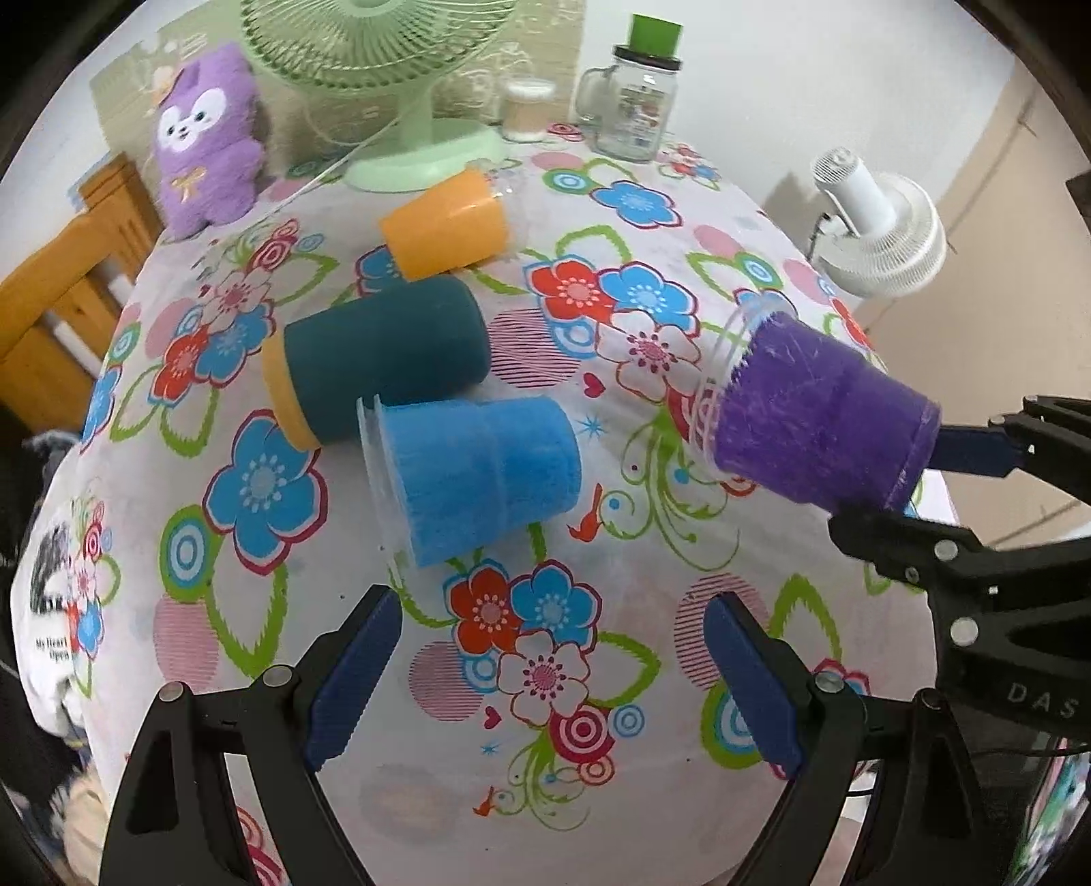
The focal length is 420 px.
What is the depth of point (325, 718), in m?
0.065
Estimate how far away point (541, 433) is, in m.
0.160
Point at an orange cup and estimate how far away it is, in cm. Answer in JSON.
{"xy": [460, 223], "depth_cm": 21.8}
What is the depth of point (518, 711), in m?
0.166
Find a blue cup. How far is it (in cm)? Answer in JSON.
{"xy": [456, 471], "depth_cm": 14.2}
